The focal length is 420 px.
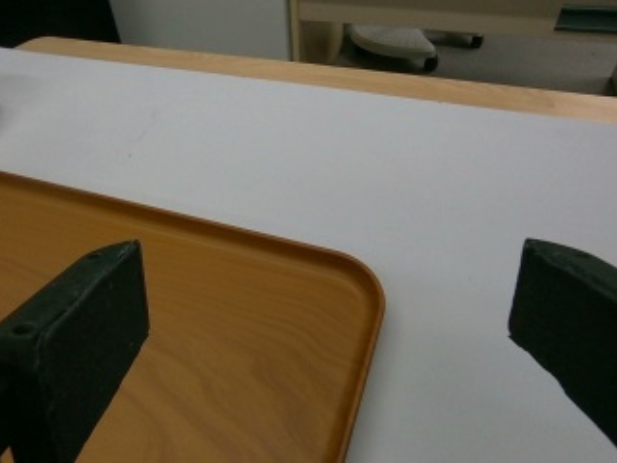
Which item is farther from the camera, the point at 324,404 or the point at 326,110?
the point at 326,110

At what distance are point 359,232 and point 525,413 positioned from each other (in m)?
0.130

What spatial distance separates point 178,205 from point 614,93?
175.2cm

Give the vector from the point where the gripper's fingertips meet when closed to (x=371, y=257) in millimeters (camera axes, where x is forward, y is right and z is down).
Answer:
(140, 33, 9)

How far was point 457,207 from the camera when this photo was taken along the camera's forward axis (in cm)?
28.3

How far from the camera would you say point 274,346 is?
0.209 meters

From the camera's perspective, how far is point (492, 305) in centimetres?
22.6

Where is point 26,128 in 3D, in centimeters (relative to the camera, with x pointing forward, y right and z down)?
(37.7, -26.4, -9.6)

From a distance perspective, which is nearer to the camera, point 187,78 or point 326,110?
point 326,110

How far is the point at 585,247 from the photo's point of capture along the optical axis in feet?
0.833

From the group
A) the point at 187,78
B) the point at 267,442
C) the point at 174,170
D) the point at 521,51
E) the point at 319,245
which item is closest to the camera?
the point at 267,442

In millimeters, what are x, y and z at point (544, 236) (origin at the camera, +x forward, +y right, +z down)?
(262, 144, 3)

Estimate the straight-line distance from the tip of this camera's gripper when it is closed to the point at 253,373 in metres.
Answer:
0.110

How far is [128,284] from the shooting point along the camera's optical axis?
8.4 cm

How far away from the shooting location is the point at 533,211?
27.8cm

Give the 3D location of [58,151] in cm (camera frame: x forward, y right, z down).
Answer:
(34.7, -21.3, -6.8)

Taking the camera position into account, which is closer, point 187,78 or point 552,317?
point 552,317

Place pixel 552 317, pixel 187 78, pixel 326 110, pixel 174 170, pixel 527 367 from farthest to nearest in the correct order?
pixel 187 78
pixel 326 110
pixel 174 170
pixel 527 367
pixel 552 317

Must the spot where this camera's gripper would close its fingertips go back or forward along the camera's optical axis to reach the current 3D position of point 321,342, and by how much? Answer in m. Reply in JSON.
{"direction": "forward", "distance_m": 0.098}

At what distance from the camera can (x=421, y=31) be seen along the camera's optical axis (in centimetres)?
177.7

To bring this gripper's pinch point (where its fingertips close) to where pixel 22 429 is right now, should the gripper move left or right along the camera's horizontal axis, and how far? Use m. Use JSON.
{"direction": "left", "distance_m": 0.047}

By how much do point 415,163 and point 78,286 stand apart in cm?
28.3

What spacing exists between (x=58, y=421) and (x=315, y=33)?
162.8 centimetres

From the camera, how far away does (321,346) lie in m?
0.209

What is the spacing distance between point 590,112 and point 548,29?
95.9 centimetres

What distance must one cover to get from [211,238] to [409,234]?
125 mm

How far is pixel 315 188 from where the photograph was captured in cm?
30.2
